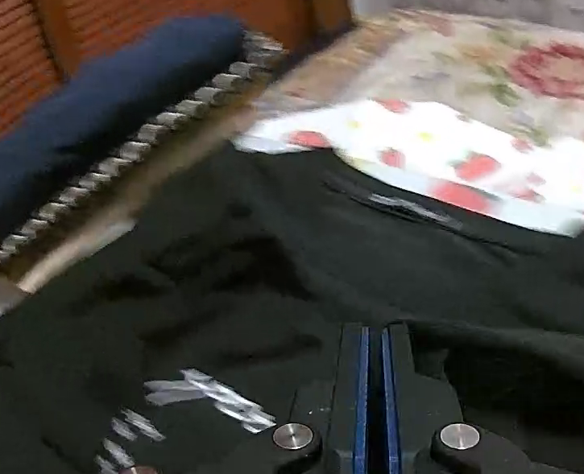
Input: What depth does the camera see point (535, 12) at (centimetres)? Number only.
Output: 167.7
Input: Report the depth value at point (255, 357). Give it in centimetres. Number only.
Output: 24.1
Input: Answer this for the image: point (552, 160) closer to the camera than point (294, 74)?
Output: yes
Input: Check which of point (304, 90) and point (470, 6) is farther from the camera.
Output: point (470, 6)
